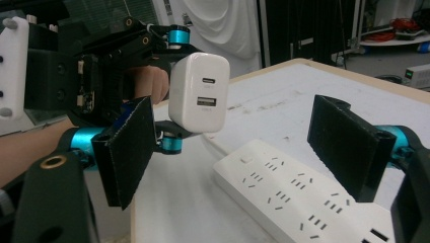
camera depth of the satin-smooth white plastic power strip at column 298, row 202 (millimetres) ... 230
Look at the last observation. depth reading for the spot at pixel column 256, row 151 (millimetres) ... 312
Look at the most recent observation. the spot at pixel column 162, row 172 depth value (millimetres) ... 360
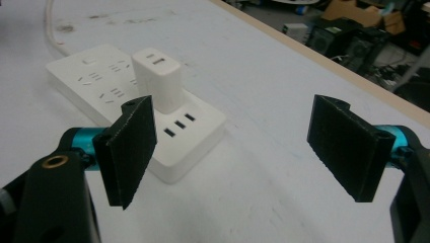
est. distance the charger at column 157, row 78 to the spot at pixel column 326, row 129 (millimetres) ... 146
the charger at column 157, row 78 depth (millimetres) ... 195
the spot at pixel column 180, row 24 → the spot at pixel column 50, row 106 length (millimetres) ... 289
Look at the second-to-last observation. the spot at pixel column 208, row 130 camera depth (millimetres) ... 133
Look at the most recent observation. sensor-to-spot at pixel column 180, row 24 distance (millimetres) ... 445
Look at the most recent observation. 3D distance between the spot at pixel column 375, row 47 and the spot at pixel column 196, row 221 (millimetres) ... 1627
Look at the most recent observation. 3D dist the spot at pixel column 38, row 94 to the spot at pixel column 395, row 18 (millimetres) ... 2573
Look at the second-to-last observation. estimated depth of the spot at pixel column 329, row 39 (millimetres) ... 1366
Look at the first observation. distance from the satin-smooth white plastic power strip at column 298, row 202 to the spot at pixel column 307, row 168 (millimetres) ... 52
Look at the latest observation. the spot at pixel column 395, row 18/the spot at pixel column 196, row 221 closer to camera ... spot at pixel column 196, row 221
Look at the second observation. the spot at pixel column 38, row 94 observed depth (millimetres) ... 265
